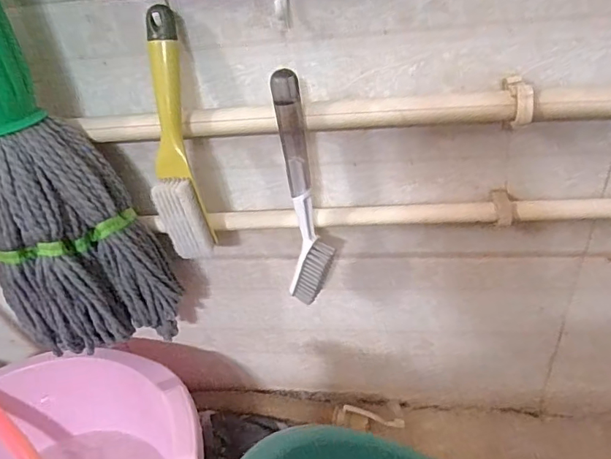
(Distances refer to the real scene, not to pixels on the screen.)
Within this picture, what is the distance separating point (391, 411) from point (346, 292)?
21.6 centimetres

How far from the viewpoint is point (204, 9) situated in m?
0.407

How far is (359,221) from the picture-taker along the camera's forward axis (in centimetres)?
49.0

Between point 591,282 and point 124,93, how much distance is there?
21.45 inches

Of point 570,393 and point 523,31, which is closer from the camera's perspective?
point 523,31

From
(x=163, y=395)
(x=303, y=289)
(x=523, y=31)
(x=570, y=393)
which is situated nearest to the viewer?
(x=523, y=31)

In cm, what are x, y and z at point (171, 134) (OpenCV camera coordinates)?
(-12.0, -8.5, 42.1)

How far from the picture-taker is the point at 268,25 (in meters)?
0.407

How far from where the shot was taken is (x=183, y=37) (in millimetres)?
427

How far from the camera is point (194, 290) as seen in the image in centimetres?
62.3

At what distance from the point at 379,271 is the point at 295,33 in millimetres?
288

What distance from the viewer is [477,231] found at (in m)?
0.506

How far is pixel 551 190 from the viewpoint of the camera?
1.552 ft

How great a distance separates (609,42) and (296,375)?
1.820 ft

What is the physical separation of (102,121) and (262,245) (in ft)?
0.724

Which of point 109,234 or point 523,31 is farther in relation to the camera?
point 109,234

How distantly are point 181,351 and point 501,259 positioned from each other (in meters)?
0.463

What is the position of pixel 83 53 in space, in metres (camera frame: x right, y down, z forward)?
(-0.209, -0.166, 0.446)

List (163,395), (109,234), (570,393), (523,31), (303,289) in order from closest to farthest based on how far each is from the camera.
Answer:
(523,31)
(109,234)
(303,289)
(163,395)
(570,393)

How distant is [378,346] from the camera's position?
0.643m

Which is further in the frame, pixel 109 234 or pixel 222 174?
pixel 222 174

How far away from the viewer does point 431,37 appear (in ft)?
1.310

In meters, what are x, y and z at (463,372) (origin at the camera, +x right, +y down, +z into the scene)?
(0.218, 0.198, 0.654)
